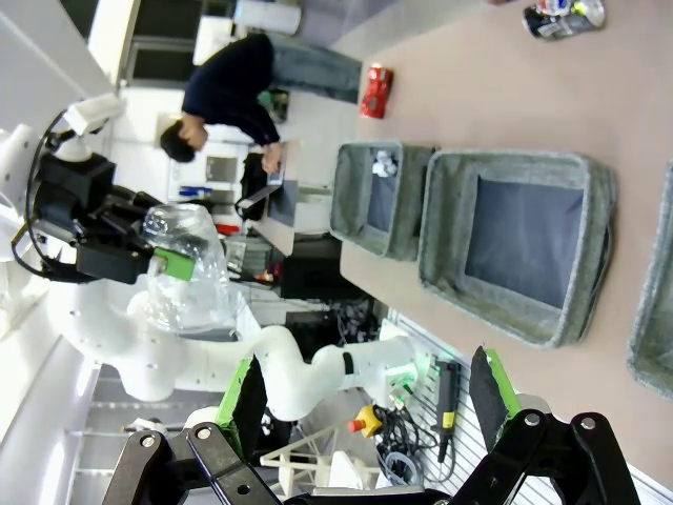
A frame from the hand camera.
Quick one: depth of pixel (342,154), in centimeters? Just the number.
89.4
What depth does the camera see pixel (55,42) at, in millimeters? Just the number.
2142
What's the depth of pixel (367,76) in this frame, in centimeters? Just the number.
93.7
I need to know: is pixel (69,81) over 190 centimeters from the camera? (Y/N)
Y
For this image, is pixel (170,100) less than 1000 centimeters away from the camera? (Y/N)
Y
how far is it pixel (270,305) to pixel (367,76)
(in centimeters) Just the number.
224.5
